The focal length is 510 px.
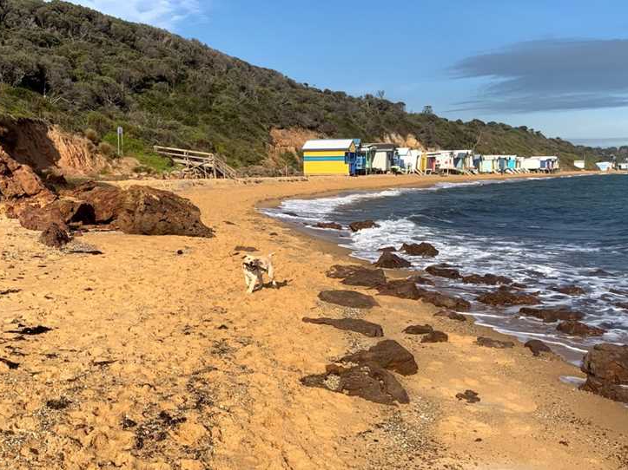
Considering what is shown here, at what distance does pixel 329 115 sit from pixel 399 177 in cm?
1904

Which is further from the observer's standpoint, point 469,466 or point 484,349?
point 484,349

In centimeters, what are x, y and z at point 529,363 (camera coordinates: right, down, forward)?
(279, 167, 667)

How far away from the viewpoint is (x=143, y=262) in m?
9.44

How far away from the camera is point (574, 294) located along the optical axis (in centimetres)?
1039

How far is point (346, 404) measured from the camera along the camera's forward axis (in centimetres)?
489

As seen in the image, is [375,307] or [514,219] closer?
[375,307]

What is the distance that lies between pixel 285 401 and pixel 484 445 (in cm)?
180

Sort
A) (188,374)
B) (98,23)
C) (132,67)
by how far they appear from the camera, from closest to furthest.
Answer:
(188,374) < (132,67) < (98,23)

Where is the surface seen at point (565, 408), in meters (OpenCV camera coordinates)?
(2.65, 1.84, 5.43)

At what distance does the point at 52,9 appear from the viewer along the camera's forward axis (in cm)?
5448

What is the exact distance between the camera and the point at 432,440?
443cm

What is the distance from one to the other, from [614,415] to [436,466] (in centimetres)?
255

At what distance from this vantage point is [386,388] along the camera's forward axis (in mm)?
5260

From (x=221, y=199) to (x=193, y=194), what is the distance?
4.62 ft

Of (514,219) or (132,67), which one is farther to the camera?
(132,67)

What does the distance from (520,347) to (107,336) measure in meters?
5.53

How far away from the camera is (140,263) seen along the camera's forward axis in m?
9.33

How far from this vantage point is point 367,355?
5928 mm

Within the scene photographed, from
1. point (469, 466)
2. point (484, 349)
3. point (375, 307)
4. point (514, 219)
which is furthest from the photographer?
point (514, 219)

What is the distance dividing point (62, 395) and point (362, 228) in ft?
51.0

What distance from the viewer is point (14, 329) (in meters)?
5.35

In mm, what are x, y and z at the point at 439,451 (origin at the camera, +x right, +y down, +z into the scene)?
(1045, 1814, 4278)
